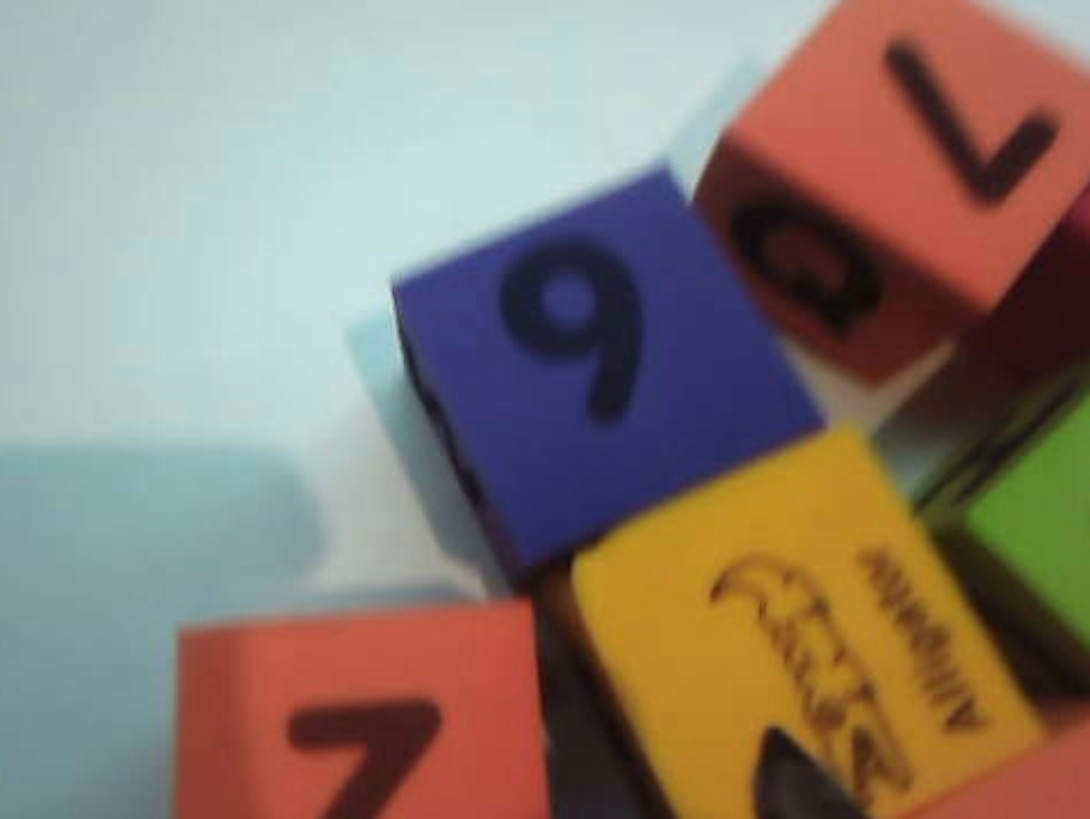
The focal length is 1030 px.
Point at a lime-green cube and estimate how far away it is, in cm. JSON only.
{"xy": [1050, 516], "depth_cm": 15.0}
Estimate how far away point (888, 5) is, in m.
0.180
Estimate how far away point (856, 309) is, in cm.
18.6
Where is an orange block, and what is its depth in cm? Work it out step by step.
Position in the image: (361, 751)
Endpoints: (176, 748), (541, 748)
Span in the image = 541 − 176 = 365 px
True span ≈ 4.9 cm
Distance from the camera = focal length × true span ÷ span in the image = 1030 × 4.9 ÷ 365 = 13.8 cm
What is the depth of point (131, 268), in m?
0.220
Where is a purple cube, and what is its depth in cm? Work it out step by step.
Position in the image: (594, 363)
Endpoints: (524, 229), (665, 498)
Span in the image = √((665 − 524)² + (498 − 229)²) = 304 px
True span ≈ 4.8 cm
Distance from the camera = focal length × true span ÷ span in the image = 1030 × 4.8 ÷ 304 = 16.3 cm
